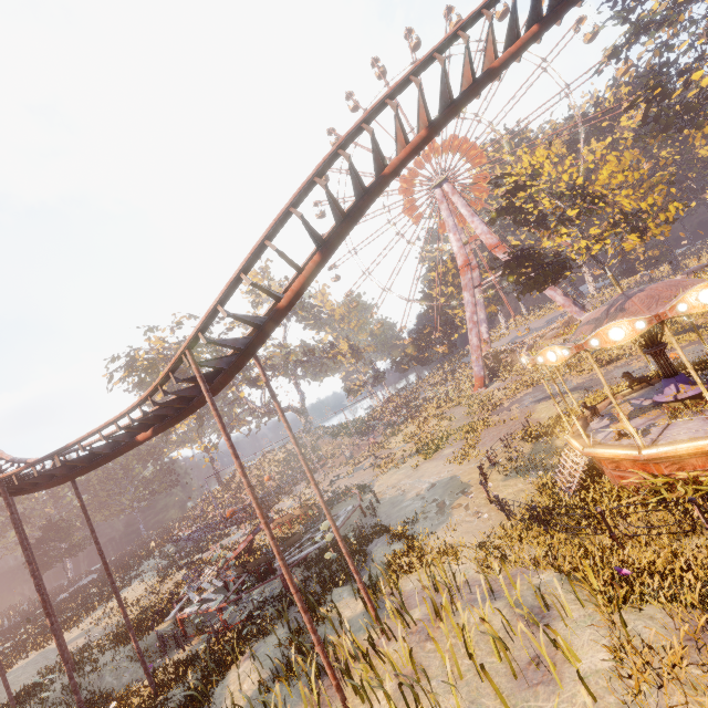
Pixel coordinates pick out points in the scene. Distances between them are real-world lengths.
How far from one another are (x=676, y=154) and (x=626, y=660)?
68.0 metres

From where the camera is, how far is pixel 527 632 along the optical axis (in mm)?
6742

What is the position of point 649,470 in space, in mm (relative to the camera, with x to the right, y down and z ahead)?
(8960, 3534, 10719)

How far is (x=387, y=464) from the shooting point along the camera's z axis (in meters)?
31.4

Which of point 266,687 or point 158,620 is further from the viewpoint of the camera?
point 158,620

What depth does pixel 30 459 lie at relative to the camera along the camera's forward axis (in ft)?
51.1

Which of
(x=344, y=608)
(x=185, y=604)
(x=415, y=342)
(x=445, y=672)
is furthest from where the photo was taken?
(x=415, y=342)

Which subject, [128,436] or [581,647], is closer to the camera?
[581,647]

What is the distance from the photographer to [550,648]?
273 inches

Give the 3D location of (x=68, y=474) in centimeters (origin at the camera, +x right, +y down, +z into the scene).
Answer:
(-1056, 443, 1307)

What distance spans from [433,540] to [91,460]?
13.5m

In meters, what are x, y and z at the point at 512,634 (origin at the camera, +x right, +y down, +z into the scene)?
(3.55, 6.27, 7.91)

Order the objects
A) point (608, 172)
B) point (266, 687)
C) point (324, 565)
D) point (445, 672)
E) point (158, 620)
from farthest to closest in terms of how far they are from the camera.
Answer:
point (608, 172), point (158, 620), point (324, 565), point (266, 687), point (445, 672)

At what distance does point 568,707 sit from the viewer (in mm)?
5688

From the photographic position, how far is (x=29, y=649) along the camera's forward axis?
24688 mm

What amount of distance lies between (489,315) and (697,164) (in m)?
32.1

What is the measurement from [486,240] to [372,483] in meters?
33.7

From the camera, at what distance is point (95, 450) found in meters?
12.5

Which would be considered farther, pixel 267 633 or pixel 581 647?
pixel 267 633

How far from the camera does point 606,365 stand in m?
29.2

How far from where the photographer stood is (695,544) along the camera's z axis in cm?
874

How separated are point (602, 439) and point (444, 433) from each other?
1883cm

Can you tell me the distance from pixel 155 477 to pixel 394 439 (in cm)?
5003
